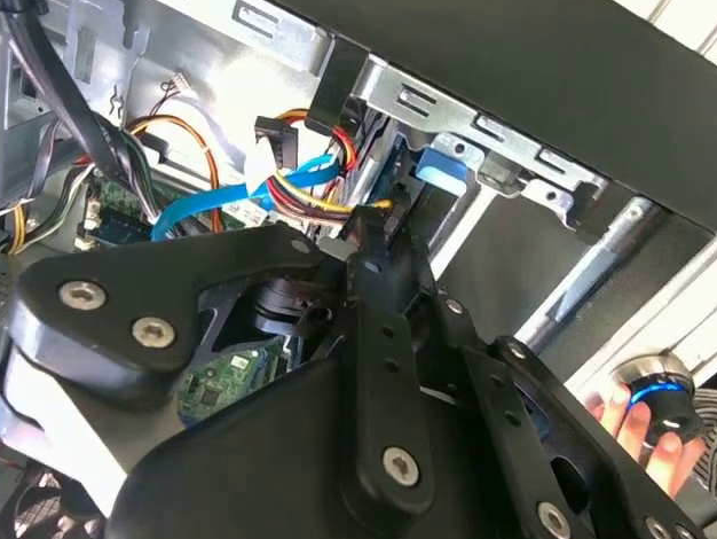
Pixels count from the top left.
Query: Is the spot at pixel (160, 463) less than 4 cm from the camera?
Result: nope
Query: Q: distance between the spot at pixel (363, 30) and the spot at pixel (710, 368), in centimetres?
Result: 45.6 cm
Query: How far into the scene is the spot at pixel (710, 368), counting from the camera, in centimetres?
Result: 40.7 cm
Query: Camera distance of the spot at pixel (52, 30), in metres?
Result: 0.225 m
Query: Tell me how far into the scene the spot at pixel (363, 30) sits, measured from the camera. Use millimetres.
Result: 113 mm
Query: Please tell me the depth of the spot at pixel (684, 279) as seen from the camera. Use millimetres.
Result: 358 mm
